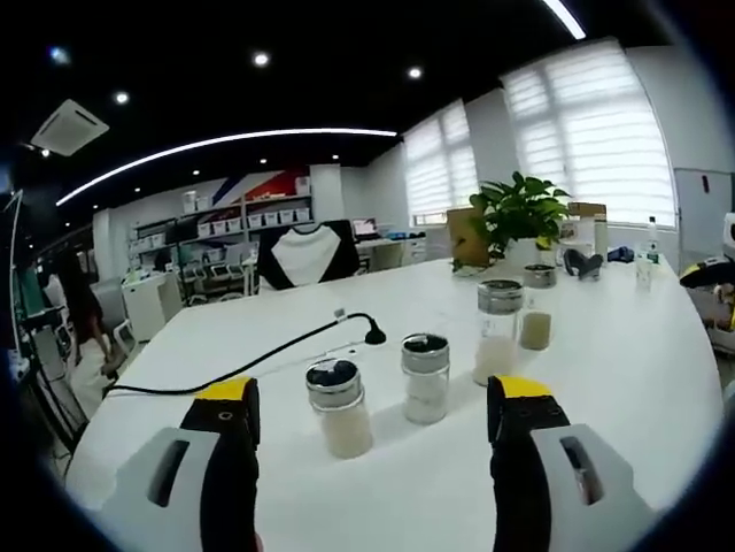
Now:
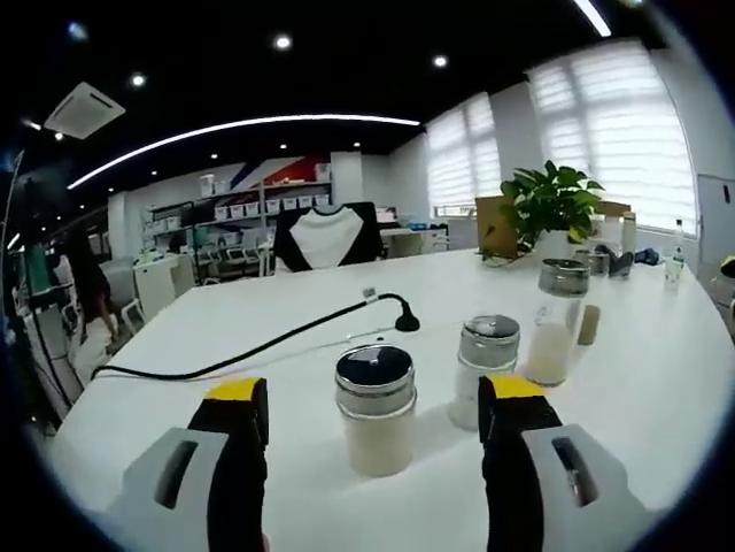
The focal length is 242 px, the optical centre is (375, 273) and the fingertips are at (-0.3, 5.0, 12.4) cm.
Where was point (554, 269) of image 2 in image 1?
[488, 293]
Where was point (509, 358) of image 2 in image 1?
[440, 366]
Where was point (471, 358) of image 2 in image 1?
[410, 367]
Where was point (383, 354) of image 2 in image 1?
[337, 366]
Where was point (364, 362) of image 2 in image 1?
[324, 372]
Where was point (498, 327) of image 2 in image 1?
[429, 343]
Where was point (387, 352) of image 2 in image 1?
[341, 364]
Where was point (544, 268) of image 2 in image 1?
[481, 291]
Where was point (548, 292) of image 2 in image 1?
[484, 312]
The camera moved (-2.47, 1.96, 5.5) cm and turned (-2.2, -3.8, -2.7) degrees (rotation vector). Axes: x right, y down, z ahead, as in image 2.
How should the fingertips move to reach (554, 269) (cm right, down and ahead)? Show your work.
In image 1: (488, 293)
Lens distortion: too large to triangulate
Depth ≈ 16.8 cm
Right of the camera ≈ 15.6 cm
Down from the camera ≈ -0.3 cm
From the fingertips = (right, down, depth) − fingertips = (15.6, -0.3, 16.8) − (-0.3, 5.0, 12.4) = (15.9, -5.3, 4.4) cm
If I closed now, would that point be between the fingertips? no
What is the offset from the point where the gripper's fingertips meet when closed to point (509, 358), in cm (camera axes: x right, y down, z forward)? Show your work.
In image 1: (440, 366)
Lens distortion: too large to triangulate
Depth ≈ 14.0 cm
Right of the camera ≈ 9.2 cm
Down from the camera ≈ 5.8 cm
From the fingertips = (right, down, depth) − fingertips = (9.2, 5.8, 14.0) − (-0.3, 5.0, 12.4) = (9.5, 0.8, 1.6) cm
If I closed now, would that point be between the fingertips? no
